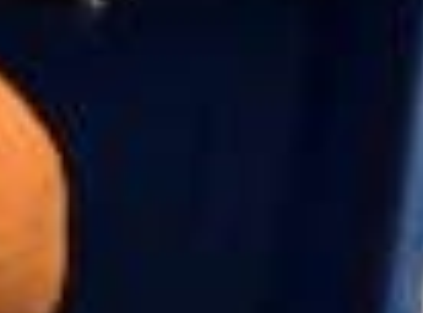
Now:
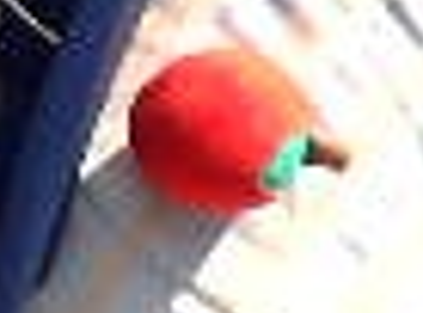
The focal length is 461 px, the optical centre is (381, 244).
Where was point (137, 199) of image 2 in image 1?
out of view
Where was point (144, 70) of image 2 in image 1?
out of view
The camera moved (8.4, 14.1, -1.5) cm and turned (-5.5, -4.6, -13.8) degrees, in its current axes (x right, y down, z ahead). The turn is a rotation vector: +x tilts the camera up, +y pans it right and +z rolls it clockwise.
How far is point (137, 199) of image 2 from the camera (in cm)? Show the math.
Match in image 1: out of view, so can't triangulate
Depth ≈ 23.2 cm
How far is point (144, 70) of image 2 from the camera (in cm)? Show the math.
Match in image 1: out of view, so can't triangulate
Depth ≈ 22.0 cm
